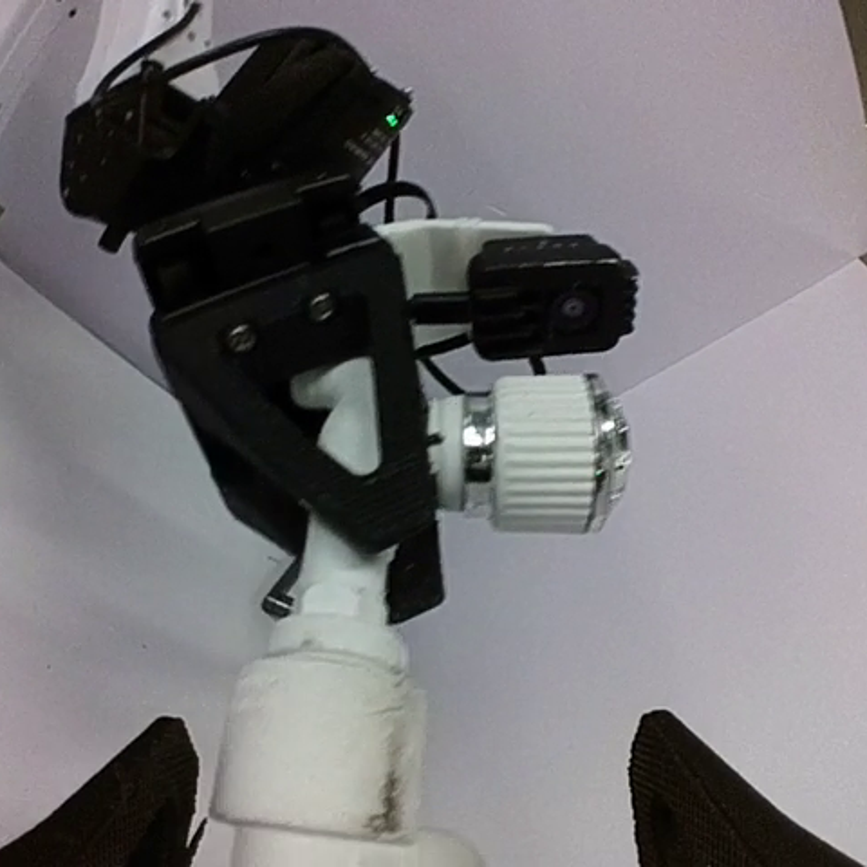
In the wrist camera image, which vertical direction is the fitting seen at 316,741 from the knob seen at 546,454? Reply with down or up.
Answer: down
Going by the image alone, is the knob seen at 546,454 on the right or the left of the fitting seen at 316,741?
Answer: right
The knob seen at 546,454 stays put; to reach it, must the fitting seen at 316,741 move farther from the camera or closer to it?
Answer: farther
